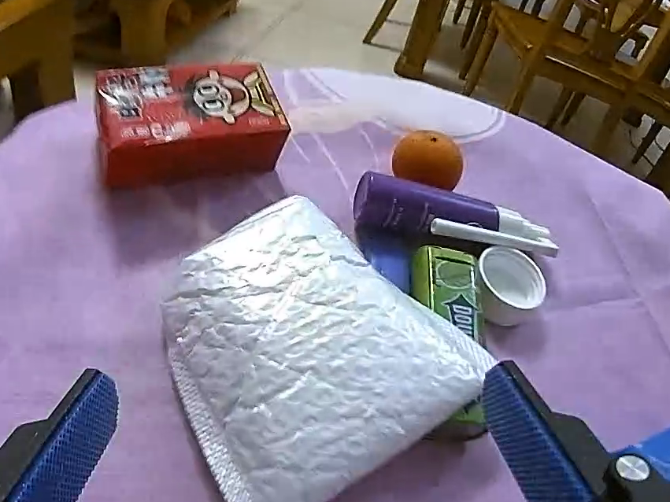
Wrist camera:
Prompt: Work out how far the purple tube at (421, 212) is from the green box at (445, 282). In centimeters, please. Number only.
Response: 3.6

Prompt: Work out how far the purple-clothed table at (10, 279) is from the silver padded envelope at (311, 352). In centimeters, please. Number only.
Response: 12.1

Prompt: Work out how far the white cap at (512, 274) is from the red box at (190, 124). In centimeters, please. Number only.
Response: 16.3

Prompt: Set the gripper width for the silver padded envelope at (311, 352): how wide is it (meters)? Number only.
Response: 0.083

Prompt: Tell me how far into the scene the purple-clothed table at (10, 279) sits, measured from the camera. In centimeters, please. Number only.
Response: 16.7

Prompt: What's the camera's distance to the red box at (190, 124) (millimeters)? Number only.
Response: 205

